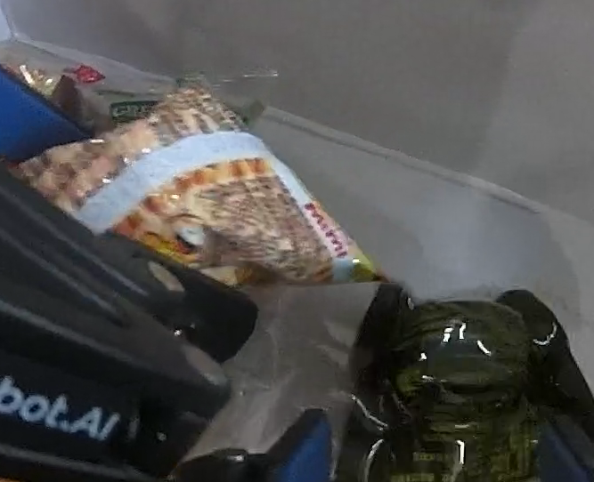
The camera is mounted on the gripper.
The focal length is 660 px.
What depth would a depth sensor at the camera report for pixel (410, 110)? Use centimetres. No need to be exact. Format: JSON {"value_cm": 21}
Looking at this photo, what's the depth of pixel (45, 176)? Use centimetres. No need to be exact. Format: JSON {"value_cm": 14}
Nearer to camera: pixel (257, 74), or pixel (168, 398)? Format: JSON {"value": "pixel (168, 398)"}
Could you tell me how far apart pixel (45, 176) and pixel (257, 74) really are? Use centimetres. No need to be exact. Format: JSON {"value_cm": 10}
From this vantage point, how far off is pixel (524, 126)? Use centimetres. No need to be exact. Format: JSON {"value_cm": 19}
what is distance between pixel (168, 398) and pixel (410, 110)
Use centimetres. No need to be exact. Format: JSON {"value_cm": 15}
